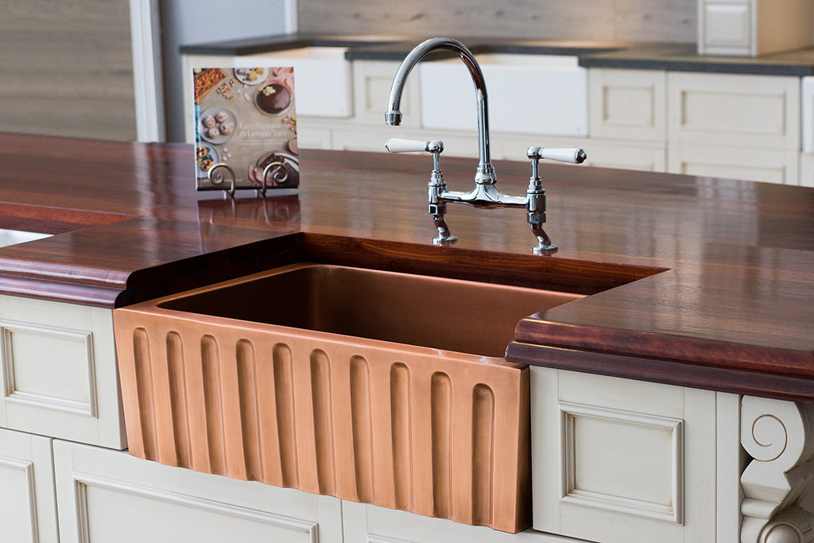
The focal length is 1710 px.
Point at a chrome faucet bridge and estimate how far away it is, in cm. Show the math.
Pixel: (485, 168)
Opposite edges: (402, 62), (547, 252)
Apparent span = sqrt((547 - 402)^2 + (252 - 62)^2) = 239 px
True span: about 41.4 cm
Depth = focal length * true span / apparent span = 1710 * 41.4 / 239 = 296.2 cm
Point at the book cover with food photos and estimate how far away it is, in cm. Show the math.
Pixel: (246, 128)
Opposite edges: (241, 67), (250, 188)
Apparent span = sqrt((250 - 241)^2 + (188 - 67)^2) = 121 px
True span: about 23.6 cm
Depth = focal length * true span / apparent span = 1710 * 23.6 / 121 = 333.5 cm
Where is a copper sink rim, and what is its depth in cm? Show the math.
Pixel: (305, 332)
Opposite edges: (129, 306), (582, 296)
Apparent span = sqrt((582 - 129)^2 + (306 - 296)^2) = 453 px
True span: about 69.3 cm
Depth = focal length * true span / apparent span = 1710 * 69.3 / 453 = 261.6 cm
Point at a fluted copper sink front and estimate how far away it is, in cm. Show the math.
Pixel: (339, 386)
Opposite edges: (121, 361), (528, 409)
Apparent span = sqrt((528 - 121)^2 + (409 - 361)^2) = 410 px
True span: about 62.9 cm
Depth = focal length * true span / apparent span = 1710 * 62.9 / 410 = 262.3 cm
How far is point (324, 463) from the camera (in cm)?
260.2
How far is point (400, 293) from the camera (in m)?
3.02
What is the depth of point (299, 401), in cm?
259.8
